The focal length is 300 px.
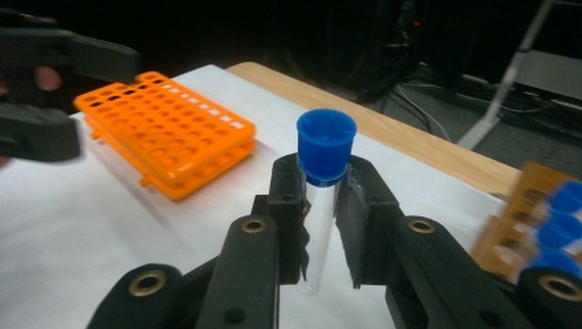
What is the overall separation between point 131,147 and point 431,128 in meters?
1.52

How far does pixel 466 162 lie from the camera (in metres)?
0.40

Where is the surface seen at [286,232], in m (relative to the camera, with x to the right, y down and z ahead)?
(-0.001, 0.018, 0.078)

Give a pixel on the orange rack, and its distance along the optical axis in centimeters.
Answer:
[170,129], 34.9 centimeters

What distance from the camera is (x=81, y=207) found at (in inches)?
12.59

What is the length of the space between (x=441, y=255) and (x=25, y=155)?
0.17 meters

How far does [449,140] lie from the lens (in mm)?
1458

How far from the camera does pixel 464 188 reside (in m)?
0.34

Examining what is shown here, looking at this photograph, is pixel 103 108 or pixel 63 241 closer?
pixel 63 241

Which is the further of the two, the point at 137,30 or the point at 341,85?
the point at 341,85

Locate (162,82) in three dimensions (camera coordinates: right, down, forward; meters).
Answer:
(-0.190, -0.121, 0.442)

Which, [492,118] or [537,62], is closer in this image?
[537,62]

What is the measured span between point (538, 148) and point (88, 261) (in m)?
1.74

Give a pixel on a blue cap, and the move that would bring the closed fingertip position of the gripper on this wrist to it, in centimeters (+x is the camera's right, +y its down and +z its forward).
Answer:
[327,147], offset (-0.1, -1.0, -4.6)

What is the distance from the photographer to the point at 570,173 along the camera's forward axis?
1252 mm

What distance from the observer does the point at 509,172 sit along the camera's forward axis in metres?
0.39

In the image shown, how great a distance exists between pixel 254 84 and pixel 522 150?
1.39 metres

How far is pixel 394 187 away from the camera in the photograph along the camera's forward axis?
34.0cm

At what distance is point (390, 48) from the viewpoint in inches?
63.84
